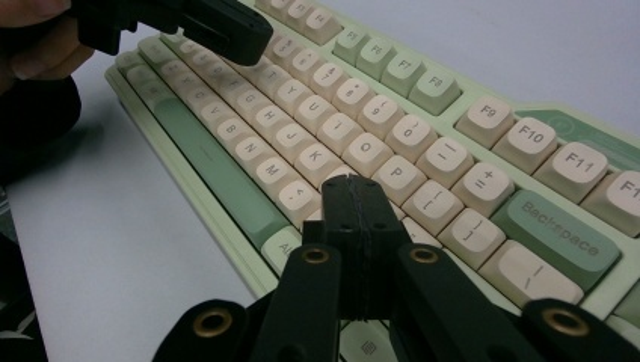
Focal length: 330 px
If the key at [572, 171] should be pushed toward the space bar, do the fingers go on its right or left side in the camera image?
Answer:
Right
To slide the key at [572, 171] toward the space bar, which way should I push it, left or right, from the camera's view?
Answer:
Left
